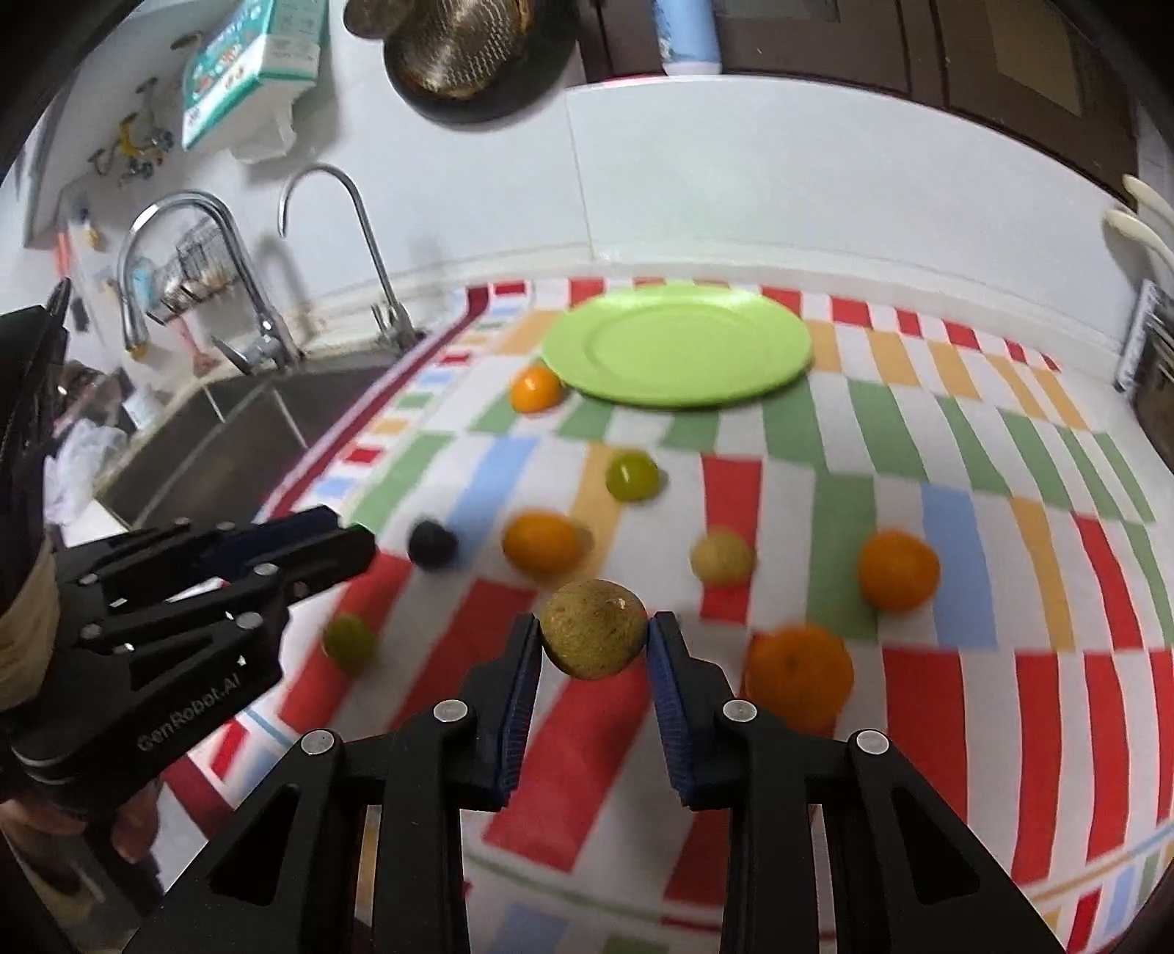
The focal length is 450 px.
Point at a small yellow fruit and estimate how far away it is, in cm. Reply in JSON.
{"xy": [722, 557], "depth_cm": 18.6}
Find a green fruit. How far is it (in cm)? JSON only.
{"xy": [630, 475], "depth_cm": 23.1}
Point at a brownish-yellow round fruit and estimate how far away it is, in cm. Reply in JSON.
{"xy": [594, 627], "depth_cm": 11.0}
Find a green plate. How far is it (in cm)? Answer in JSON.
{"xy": [678, 344], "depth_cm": 35.5}
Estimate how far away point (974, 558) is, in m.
0.178
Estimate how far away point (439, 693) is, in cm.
18.0
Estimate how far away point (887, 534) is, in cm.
16.5
